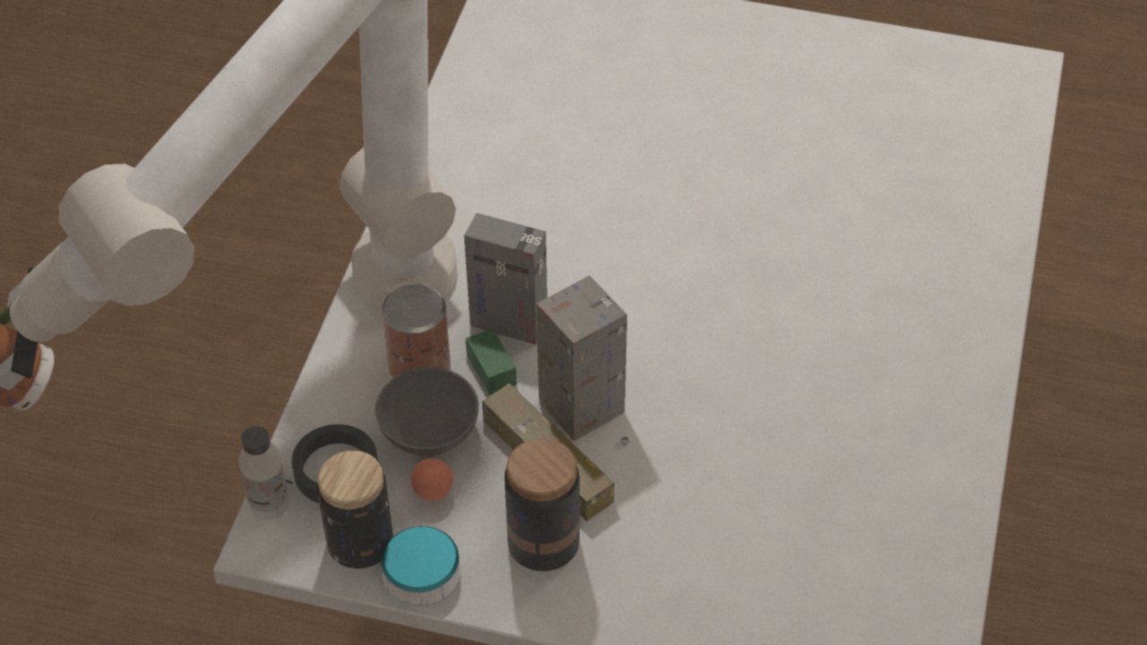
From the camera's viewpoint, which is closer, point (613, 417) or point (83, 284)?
point (83, 284)

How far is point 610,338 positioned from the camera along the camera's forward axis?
7.050 ft

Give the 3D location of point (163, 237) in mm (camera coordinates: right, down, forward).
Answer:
(-399, -83, 1898)

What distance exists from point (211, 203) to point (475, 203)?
1176mm

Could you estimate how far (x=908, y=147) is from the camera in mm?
2555

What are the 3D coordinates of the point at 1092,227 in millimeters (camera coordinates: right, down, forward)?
(931, -169, 3492)

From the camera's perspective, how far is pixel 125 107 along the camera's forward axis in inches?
145.79

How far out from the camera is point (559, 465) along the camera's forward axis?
204.3cm

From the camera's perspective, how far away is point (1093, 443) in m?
3.181

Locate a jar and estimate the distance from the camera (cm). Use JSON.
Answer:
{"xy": [542, 504], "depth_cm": 203.2}

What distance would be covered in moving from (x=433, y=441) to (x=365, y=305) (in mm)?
231

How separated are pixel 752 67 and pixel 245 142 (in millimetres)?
920

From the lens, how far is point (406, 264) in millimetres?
2345

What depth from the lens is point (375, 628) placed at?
2.961 meters

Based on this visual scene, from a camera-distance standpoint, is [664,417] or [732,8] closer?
[664,417]

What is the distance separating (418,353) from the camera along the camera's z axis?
2242mm

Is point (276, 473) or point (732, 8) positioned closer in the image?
point (276, 473)

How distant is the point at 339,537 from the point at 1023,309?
88.4 centimetres
